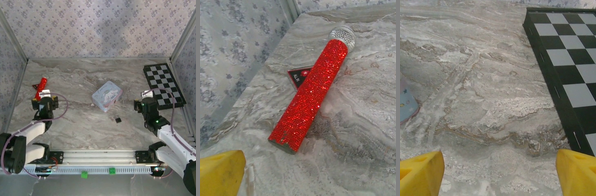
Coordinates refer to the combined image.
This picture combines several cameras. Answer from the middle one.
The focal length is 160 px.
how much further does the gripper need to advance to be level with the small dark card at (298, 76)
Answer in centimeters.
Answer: 20.5 centimeters
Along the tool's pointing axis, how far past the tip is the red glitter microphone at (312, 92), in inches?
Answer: 5.0 inches
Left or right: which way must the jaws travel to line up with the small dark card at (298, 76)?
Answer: left
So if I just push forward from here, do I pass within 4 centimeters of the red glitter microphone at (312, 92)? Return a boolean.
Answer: true
